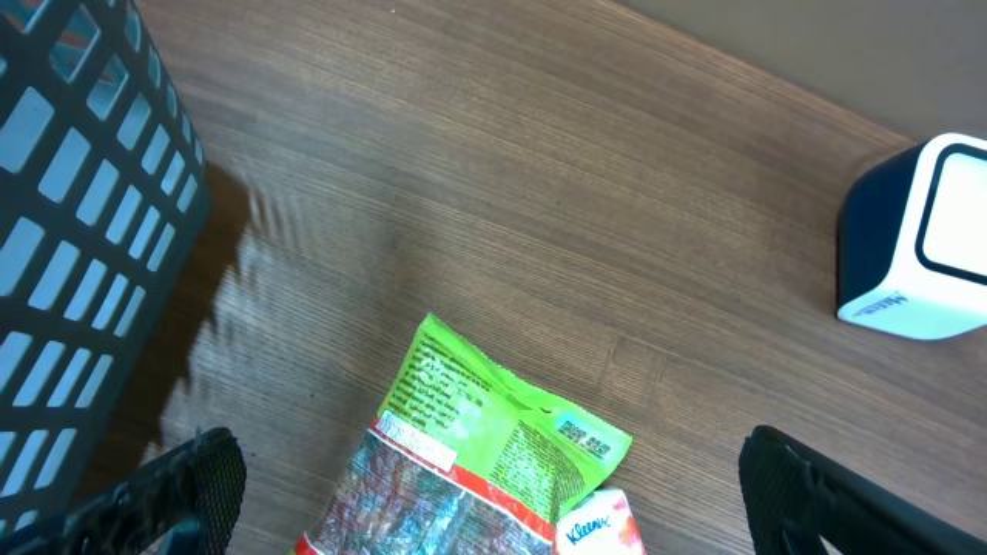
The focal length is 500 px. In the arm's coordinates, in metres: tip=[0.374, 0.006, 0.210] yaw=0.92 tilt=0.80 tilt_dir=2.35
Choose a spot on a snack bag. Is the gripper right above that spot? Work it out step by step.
Snack bag: pixel (481, 457)
Going straight down, the gripper lands at: (441, 453)
Gap right in the picture ≈ 0.021 m
Gap up in the picture ≈ -0.001 m
Picture right, in the arm's axes = (cos(yaw), sin(yaw)) = (cos(0.92), sin(0.92)) = (0.606, 0.796)
Picture up, in the arm's axes = (-sin(yaw), cos(yaw)) = (-0.796, 0.606)
Move = gap right × picture right + gap up × picture up = 0.021 × (0.606, 0.796) + (-0.001) × (-0.796, 0.606) = (0.014, 0.016) m
Goal = tip + move = (0.374, 0.006) + (0.014, 0.016) = (0.388, 0.022) m
Length of the move = √(0.014² + 0.016²) = 0.021 m
Lined up (within 0.02 m)? 0.021 ≥ 0.02, so no
